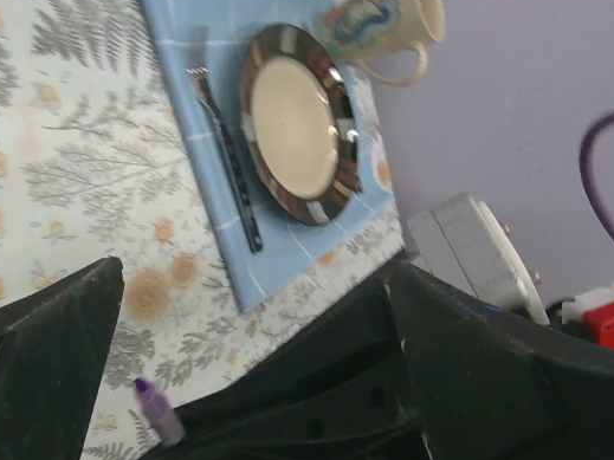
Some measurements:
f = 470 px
Fingertips to the fork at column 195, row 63: how far? Measure in centimetres.
Answer:
31.6 cm
how far left-right is the purple pen relative to the hand
Measure in centimetres.
Answer:
Left 3.8 cm
Q: lateral offset of the blue napkin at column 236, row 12 from the end effector's fingertips. Measure in centimetres.
Answer:
Left 2.5 cm
Given the gripper's current pointing direction, how far ahead of the fingertips is the blue napkin? Measure in centimetres.
Answer:
37.7 cm
